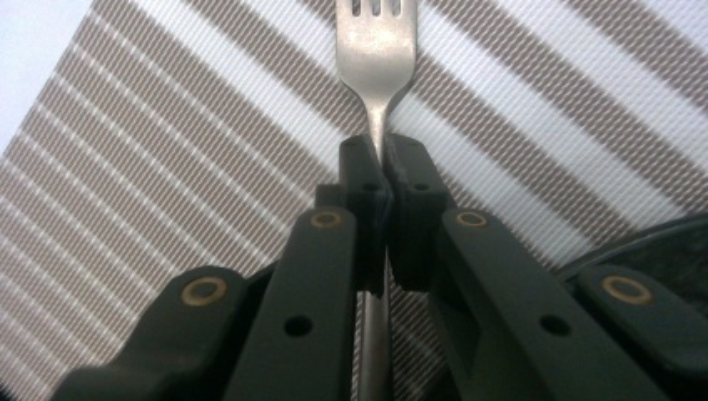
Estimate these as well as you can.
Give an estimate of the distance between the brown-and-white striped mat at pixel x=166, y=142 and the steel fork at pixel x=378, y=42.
Somewhere around 7.8 centimetres.
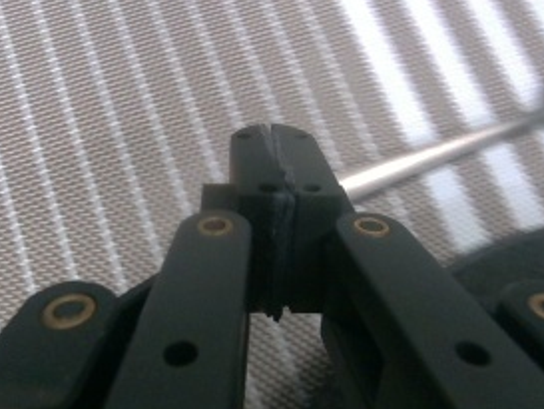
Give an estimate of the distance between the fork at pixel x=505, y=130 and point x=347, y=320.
Somewhere around 10.6 centimetres.
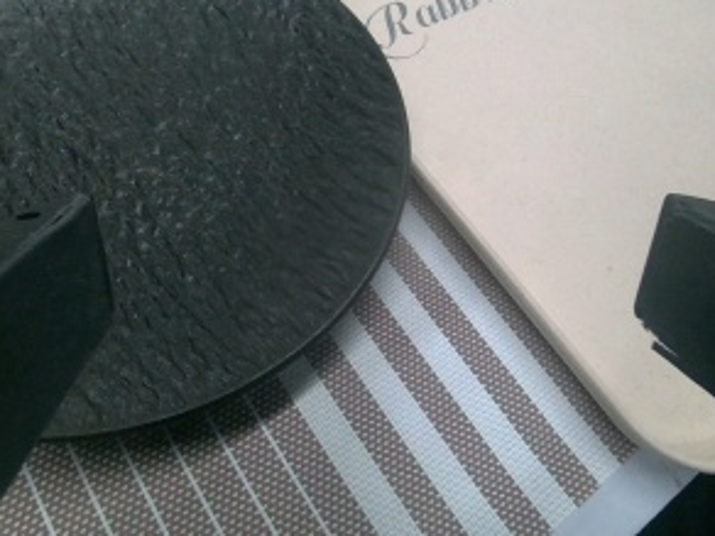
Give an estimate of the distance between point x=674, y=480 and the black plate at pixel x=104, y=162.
Somewhere around 22.3 centimetres.
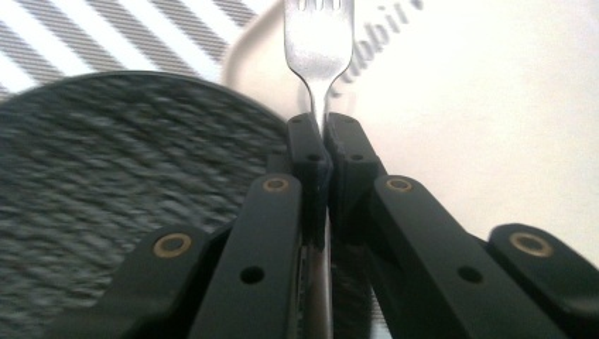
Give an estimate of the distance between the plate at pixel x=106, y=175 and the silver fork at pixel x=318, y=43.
Somewhere around 11.0 centimetres.
